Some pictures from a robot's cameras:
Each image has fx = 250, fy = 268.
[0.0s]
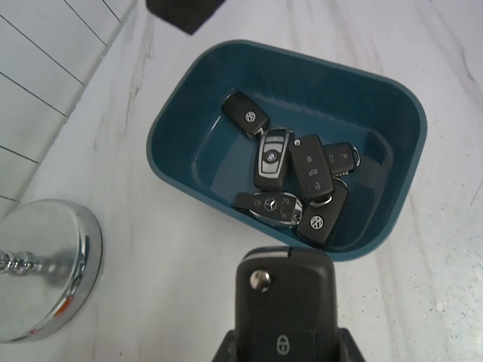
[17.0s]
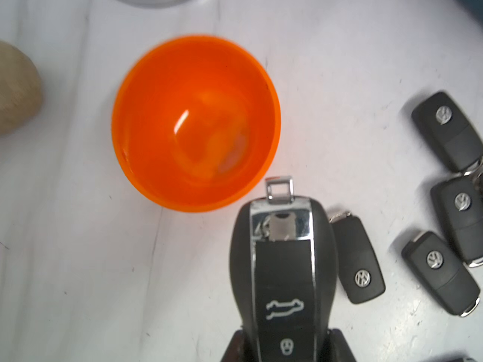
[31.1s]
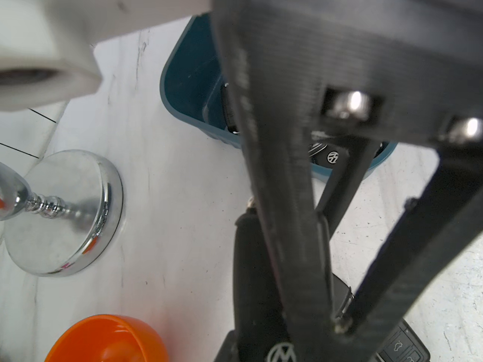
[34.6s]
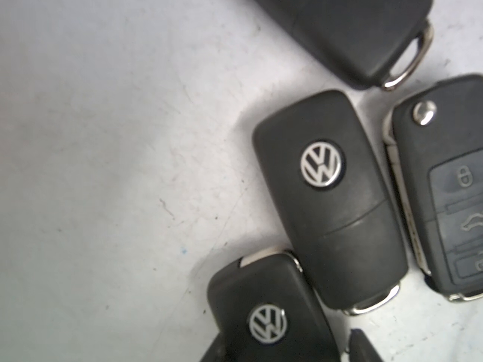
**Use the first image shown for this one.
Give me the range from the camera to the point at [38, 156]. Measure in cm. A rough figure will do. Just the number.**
41

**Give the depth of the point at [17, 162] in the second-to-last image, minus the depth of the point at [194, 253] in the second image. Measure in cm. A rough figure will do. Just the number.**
19

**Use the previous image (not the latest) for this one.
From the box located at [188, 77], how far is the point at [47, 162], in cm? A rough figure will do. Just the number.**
20

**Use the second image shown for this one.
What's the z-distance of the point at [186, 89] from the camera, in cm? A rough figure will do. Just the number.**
21

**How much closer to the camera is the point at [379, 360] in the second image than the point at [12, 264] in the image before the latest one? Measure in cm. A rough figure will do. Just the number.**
17

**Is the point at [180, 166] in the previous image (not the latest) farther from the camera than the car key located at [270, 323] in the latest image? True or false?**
true

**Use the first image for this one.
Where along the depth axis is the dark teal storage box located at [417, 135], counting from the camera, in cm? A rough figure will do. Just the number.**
19

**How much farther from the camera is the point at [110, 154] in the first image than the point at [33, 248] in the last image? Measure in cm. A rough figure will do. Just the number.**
25

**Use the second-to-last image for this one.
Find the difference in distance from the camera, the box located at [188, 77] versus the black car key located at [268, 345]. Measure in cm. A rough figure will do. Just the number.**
24

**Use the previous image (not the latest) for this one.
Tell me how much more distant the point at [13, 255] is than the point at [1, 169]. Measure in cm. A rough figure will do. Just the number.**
6

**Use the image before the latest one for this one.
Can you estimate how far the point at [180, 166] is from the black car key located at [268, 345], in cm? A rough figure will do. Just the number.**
26

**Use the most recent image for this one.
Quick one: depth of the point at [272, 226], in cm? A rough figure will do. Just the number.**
9

